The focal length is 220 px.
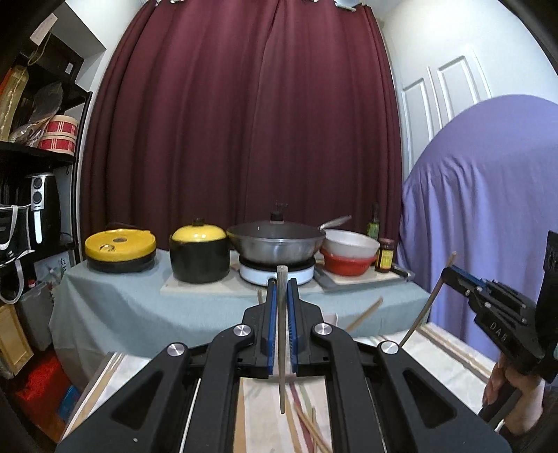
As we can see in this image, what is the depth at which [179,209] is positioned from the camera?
993 mm

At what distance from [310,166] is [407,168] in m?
0.597

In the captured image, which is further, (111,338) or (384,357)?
(111,338)

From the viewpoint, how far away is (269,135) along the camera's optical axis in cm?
95.8

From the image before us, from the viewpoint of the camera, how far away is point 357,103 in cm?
100.5

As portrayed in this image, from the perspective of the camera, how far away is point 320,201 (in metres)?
1.085

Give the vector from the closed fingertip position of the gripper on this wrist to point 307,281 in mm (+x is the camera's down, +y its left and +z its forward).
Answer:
(116, -83, 543)

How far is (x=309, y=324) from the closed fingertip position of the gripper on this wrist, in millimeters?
45

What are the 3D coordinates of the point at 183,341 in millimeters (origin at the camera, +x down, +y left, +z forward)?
(303, 276, 503)

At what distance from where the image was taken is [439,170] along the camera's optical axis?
28.77 inches

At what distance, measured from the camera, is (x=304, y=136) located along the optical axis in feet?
3.309

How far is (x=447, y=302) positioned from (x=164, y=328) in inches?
39.78

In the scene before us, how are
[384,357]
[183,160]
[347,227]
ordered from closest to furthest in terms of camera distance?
1. [384,357]
2. [183,160]
3. [347,227]

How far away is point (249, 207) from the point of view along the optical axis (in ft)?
3.357

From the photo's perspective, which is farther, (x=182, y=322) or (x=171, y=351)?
(x=182, y=322)

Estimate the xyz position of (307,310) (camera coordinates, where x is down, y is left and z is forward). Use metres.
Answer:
(0.036, -0.012, 0.097)

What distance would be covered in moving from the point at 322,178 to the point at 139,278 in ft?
3.067

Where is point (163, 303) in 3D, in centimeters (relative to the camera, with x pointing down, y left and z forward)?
(19.9, 34.0, 52.6)

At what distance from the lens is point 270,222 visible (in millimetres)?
696

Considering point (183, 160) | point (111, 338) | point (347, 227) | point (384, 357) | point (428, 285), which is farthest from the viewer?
point (347, 227)

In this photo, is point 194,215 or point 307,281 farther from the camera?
point 194,215

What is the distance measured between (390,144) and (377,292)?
2.448 ft

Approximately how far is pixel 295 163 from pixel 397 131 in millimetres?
595

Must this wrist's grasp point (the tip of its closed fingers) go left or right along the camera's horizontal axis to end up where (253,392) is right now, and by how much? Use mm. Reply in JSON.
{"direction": "left", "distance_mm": 61}

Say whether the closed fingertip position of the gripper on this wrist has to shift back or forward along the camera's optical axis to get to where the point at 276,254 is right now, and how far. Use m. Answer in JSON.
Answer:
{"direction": "forward", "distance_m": 0.472}

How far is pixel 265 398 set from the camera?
0.344 metres

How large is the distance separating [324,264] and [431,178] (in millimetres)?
646
